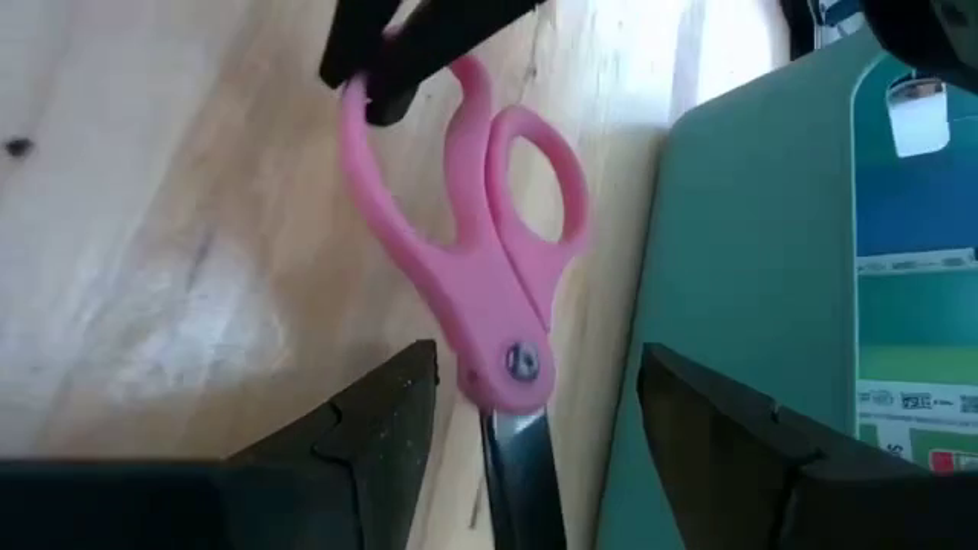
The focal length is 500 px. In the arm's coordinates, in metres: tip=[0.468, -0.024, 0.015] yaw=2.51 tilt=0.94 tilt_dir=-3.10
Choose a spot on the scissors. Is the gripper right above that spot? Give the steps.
Scissors: pixel (486, 277)
Spot straight below the gripper: (452, 361)
Offset right in the picture ≈ -0.028 m (as if seen from straight overhead; perspective puts the point's pixel right of the landing spot)
Offset up in the picture ≈ 0.014 m
Picture right, in the arm's axes = (cos(yaw), sin(yaw)) = (cos(2.51), sin(2.51)) = (-0.807, 0.590)
Picture up, in the arm's axes = (-sin(yaw), cos(yaw)) = (-0.590, -0.807)
Move = offset right × picture right + offset up × picture up = -0.028 × (-0.807, 0.590) + 0.014 × (-0.590, -0.807) = (0.014, -0.028) m
New position = tip + move = (0.468, -0.024) + (0.014, -0.028) = (0.482, -0.052) m
Length of the move = √(0.014² + (-0.028)²) = 0.031 m
Lined up (within 0.02 m)? 0.031 ≥ 0.02, so no
